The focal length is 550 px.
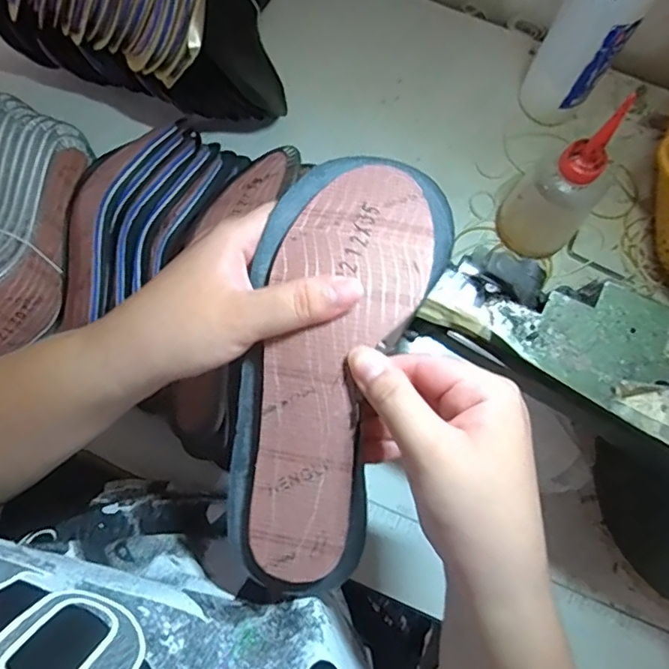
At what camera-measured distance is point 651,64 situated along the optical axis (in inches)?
19.68

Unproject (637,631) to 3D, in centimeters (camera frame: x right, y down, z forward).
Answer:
(24.2, 23.7, 43.8)

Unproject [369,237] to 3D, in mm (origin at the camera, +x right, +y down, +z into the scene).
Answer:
(18, -50, 281)

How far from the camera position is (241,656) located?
0.865 ft

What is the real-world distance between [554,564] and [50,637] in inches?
15.15

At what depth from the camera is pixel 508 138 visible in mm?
509

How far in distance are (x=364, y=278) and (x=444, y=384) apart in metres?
0.065

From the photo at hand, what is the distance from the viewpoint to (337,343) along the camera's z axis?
10.75 inches

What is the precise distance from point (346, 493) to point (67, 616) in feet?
0.435

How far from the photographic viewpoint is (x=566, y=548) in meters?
0.448

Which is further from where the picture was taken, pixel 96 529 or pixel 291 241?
pixel 96 529

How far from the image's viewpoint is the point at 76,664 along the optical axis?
7.81 inches

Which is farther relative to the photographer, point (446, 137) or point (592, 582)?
point (446, 137)

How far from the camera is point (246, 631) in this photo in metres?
0.275

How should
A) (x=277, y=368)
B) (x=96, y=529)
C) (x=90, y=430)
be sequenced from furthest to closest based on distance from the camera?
(x=96, y=529), (x=90, y=430), (x=277, y=368)

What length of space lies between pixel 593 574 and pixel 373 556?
0.180 meters

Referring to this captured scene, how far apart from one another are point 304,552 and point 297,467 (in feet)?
0.146

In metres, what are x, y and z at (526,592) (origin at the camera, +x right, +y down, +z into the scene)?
(0.081, 0.109, 0.231)

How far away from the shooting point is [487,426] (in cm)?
24.1

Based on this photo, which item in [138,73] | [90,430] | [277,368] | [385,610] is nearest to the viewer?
[277,368]

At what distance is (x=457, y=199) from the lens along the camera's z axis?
19.77 inches

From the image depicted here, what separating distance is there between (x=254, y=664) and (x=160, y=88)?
1.355ft

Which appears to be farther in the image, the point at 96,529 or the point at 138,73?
the point at 138,73
